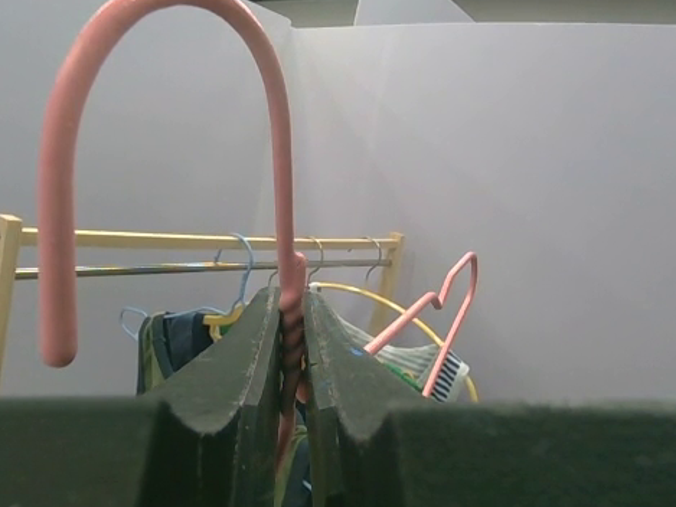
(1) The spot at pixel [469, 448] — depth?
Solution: ~3.3 cm.
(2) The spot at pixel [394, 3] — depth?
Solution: ~140.4 cm.
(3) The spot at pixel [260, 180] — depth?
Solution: ~114.0 cm.
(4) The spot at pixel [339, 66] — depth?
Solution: ~102.2 cm.
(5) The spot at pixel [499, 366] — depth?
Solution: ~87.8 cm.
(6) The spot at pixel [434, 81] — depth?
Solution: ~91.5 cm.
